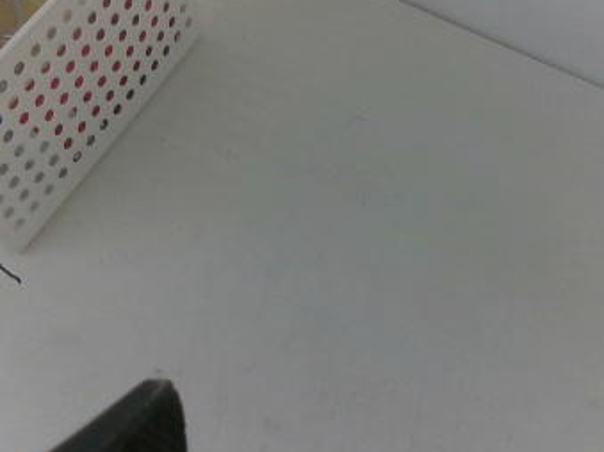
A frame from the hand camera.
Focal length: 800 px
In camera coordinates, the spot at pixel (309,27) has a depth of 647 mm.
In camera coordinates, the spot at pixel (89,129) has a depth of 583 mm.
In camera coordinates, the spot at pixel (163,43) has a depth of 617 mm.
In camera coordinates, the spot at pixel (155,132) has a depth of 616 mm.
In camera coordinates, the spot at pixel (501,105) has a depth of 589 mm.
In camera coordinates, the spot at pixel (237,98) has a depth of 622 mm.
